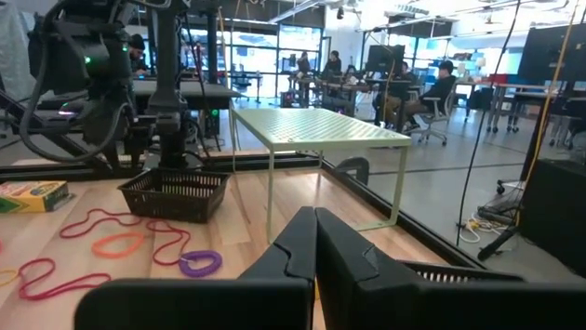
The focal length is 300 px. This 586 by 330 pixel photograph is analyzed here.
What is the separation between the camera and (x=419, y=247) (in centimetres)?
45.7

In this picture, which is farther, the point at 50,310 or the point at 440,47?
the point at 440,47

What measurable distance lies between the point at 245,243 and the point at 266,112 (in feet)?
1.02

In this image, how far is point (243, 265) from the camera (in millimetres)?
392

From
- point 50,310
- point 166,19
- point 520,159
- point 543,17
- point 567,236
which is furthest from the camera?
point 543,17

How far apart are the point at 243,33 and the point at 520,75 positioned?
352.5 cm

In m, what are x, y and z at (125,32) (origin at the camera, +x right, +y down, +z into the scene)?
(-0.233, -0.184, 0.414)

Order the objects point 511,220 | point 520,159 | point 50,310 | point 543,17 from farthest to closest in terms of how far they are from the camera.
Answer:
point 543,17 > point 520,159 > point 511,220 > point 50,310

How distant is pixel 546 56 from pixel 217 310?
336.6 cm

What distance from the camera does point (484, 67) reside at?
4.58 metres

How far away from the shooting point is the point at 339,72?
4.71 m

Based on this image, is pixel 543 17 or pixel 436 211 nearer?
pixel 436 211

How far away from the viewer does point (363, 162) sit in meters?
0.74

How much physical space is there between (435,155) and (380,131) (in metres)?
4.04

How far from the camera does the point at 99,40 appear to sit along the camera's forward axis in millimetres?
381

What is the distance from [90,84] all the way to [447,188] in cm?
324.4

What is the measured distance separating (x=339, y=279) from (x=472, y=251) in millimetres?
2275

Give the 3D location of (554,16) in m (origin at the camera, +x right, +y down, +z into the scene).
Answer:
(3.542, -2.012, 4.123)

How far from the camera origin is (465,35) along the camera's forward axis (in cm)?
444.3

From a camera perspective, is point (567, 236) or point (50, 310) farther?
point (567, 236)

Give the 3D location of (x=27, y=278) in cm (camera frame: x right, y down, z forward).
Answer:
(-30.9, 13.2, 34.3)

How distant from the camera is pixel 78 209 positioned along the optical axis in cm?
50.3

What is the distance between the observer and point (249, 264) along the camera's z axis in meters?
0.40
